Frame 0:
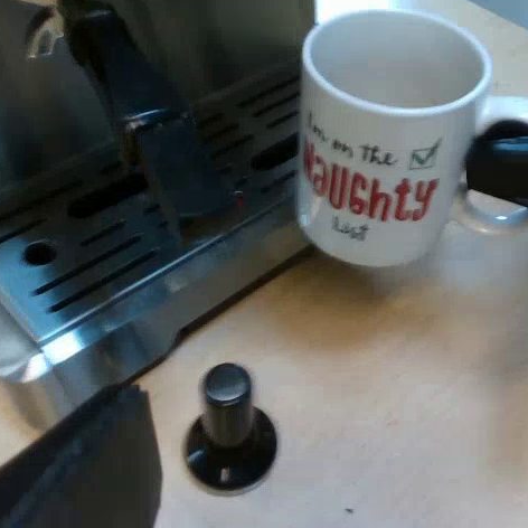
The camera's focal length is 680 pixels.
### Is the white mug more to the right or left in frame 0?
Right

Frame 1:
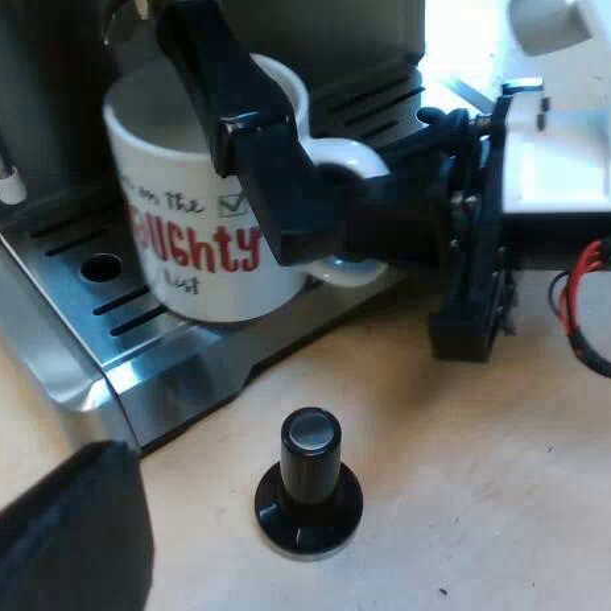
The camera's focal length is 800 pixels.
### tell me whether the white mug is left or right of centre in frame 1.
Left

